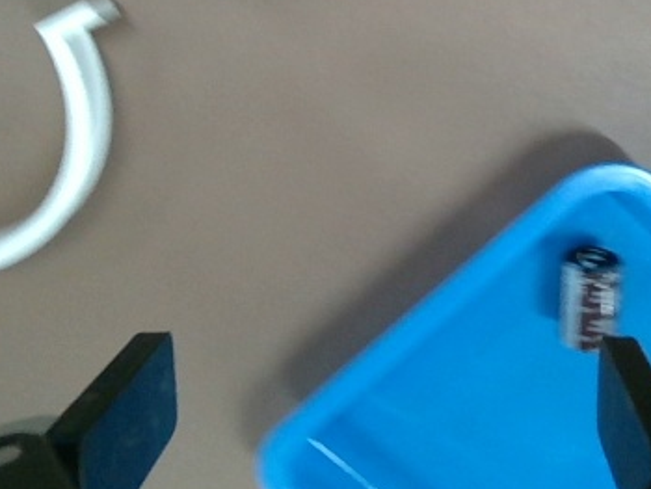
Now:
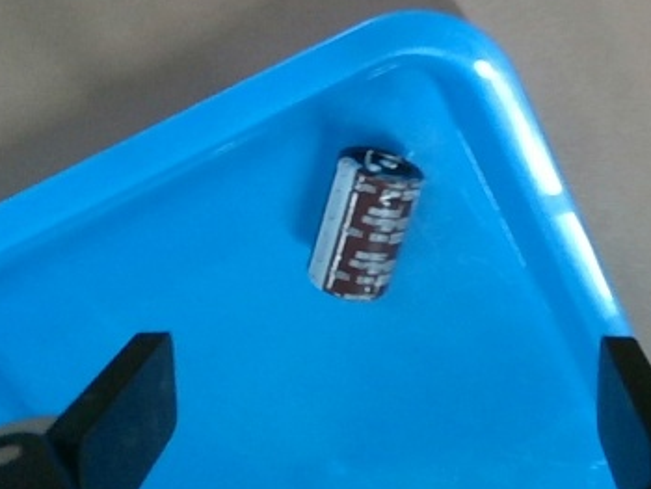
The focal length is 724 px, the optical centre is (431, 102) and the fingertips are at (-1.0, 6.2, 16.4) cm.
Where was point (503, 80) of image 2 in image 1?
out of view
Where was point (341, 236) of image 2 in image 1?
[577, 313]
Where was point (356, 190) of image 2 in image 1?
[579, 283]
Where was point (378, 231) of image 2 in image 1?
[602, 305]
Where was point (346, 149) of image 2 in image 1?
[564, 254]
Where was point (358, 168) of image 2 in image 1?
[576, 268]
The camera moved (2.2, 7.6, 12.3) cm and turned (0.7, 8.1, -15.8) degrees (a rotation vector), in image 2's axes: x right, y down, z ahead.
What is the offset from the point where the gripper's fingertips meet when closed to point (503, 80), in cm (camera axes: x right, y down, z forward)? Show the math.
Same point in image 1: out of view, so can't triangulate
Depth by eye ≈ 22.6 cm
Right of the camera = (x - centre x) · depth / focal length = (503 - 431) · 22.6 / 724 = 2.2 cm
Down from the camera = (y - centre y) · depth / focal length = (80 - 102) · 22.6 / 724 = -0.7 cm
Offset = (right, down, depth) - fingertips = (2.2, -0.7, 22.6) - (-1.0, 6.2, 16.4) = (3.2, -6.9, 6.2) cm
Between the fingers? no
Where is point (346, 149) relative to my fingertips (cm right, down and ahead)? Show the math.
Same point in image 1: (564, 254)
Lens distortion: small
Corrected for the turn = (564, 254) rotated by (-0.7, -8.1, 15.8) degrees = (415, 278)
Parallax in y = 278 - 149 = 129 px
Pixels from centre = 278 - 102 = 176 px
Depth = (focal length · move down - pixels from centre · move ahead) / parallax = (724 · 7.6 - 176 · 12.3) / 129 = (5502.4 - 2164.8) / 129 = 3337.6 / 129 = 25.9 cm
Right of the camera = (x - centre x) · depth / focal length = (346 - 431) · 25.9 / 724 = -3.0 cm
Down from the camera = (y - centre y) · depth / focal length = (149 - 102) · 25.9 / 724 = 1.7 cm
Offset = (right, down, depth) - fingertips = (-3.0, 1.7, 25.9) - (-1.0, 6.2, 16.4) = (-2.0, -4.5, 9.5) cm
Between the fingers? no
